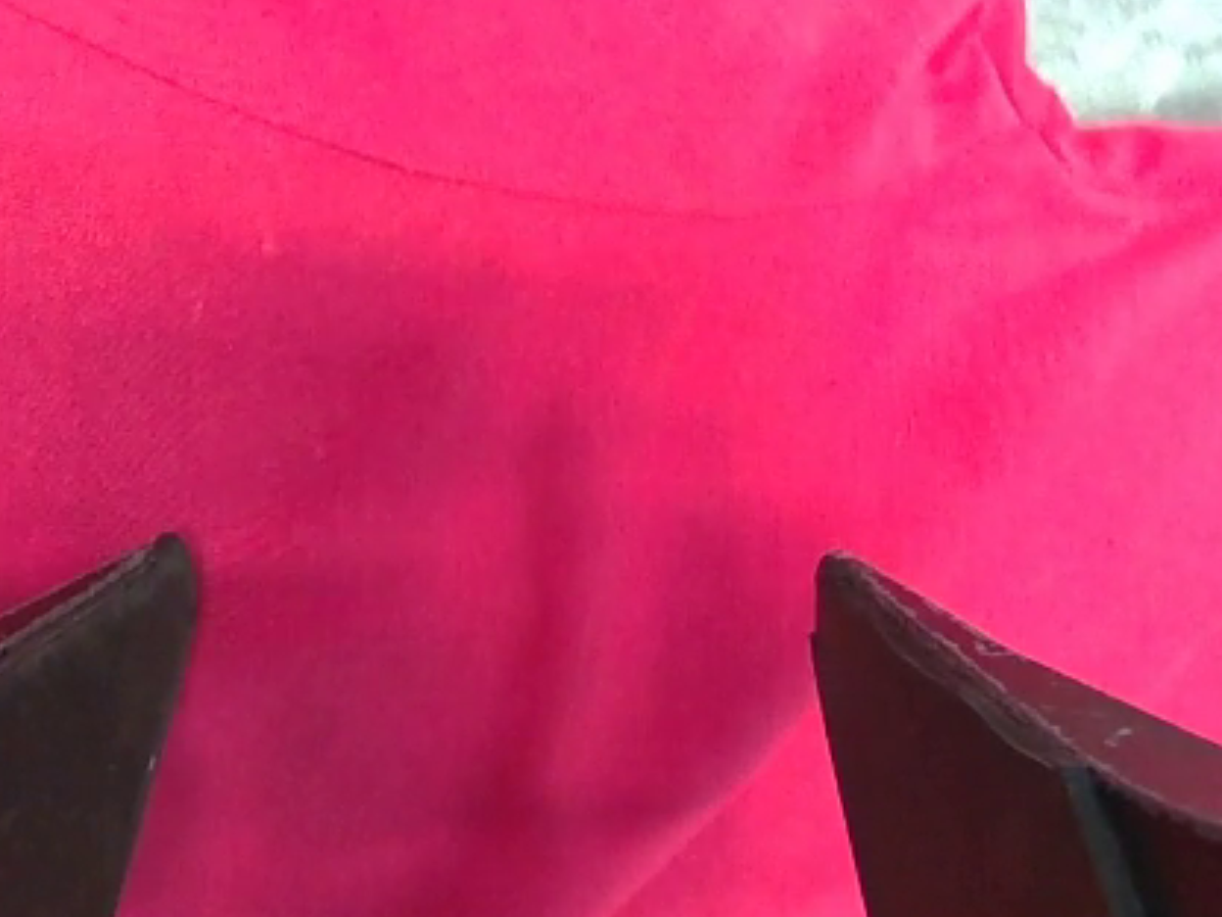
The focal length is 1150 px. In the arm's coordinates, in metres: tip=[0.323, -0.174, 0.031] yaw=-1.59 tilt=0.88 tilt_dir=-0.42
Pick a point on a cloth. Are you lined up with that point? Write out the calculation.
Cloth: at (489, 180)
Going straight down, the gripper lands at: (455, 557)
Error right in the image ≈ 0.004 m
Error up in the image ≈ 0.052 m
Image right, in the arm's axes = (cos(yaw), sin(yaw)) = (cos(-1.59), sin(-1.59)) = (-0.019, -1.000)
Image up, in the arm's axes = (-sin(yaw), cos(yaw)) = (1.000, -0.019)
Move = error right × image right + error up × image up = 0.004 × (-0.019, -1.000) + 0.052 × (1.000, -0.019) = (0.052, -0.005) m
Goal = tip + move = (0.323, -0.174) + (0.052, -0.005) = (0.375, -0.179) m
Distance to move = √(0.052² + (-0.005)²) = 0.052 m
Lined up (within 0.02 m)? 0.052 ≥ 0.02, so no
